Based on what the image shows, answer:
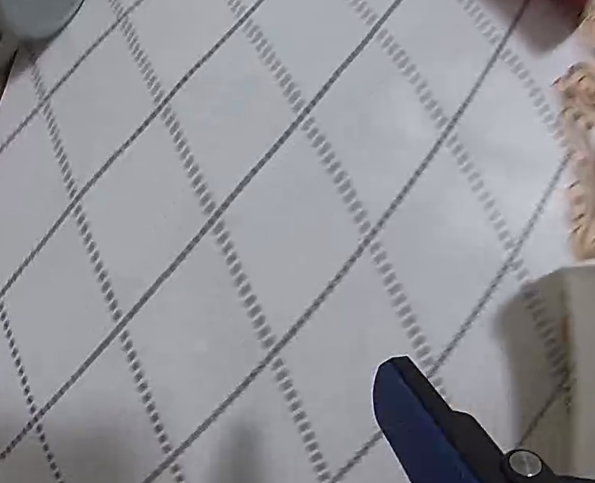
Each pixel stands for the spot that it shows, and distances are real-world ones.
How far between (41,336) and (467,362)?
0.20m

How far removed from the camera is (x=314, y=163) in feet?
0.71

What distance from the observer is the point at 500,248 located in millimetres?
209

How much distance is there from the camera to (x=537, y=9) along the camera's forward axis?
9.15 inches

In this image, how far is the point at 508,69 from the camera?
22.5 cm

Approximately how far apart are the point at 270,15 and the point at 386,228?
12.3 cm

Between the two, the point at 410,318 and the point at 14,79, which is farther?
the point at 14,79

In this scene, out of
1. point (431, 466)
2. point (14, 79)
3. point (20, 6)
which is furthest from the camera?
point (14, 79)

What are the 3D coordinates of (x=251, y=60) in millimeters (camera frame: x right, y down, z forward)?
(-20, -89, 228)

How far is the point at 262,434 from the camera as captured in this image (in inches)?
7.69

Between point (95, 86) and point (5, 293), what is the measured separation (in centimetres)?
11.8

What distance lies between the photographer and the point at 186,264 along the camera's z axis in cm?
20.9

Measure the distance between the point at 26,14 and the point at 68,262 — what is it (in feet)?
0.43

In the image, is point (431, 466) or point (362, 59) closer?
point (431, 466)

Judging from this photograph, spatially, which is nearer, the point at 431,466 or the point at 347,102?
the point at 431,466

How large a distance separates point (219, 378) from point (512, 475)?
0.477ft

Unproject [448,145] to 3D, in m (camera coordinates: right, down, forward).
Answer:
(0.072, -0.043, 0.218)

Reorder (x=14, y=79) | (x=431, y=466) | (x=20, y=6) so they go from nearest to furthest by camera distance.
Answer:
(x=431, y=466) < (x=20, y=6) < (x=14, y=79)

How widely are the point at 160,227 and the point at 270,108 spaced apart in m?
0.08

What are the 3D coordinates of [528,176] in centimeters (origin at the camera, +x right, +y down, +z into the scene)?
(11.4, -2.9, 21.5)

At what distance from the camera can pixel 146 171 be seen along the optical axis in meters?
0.22

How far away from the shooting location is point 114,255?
0.21 metres

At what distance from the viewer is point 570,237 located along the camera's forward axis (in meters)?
0.21
